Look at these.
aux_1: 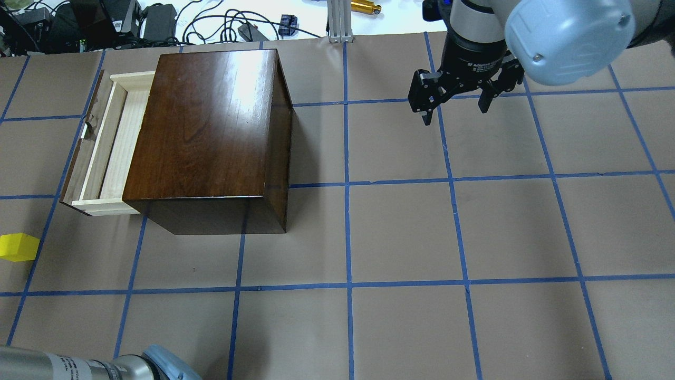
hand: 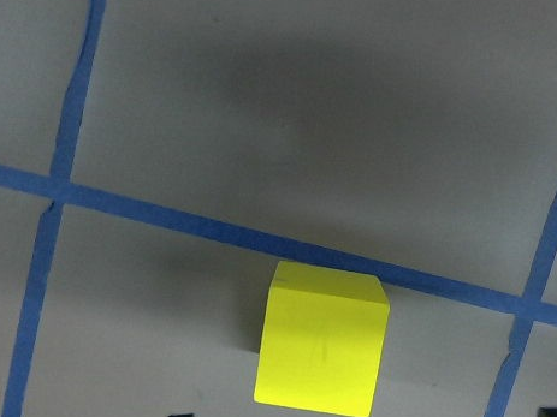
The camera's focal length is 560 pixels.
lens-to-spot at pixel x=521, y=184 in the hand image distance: 0.253 metres
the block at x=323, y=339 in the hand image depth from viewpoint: 0.208 metres
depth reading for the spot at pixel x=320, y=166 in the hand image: 0.256 metres
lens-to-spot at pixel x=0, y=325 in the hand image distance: 0.270 metres
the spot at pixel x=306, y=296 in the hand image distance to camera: 0.206 metres
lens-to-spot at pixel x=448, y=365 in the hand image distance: 0.263 metres
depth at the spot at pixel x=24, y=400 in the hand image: 0.273 metres
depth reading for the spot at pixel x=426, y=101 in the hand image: 0.251 metres
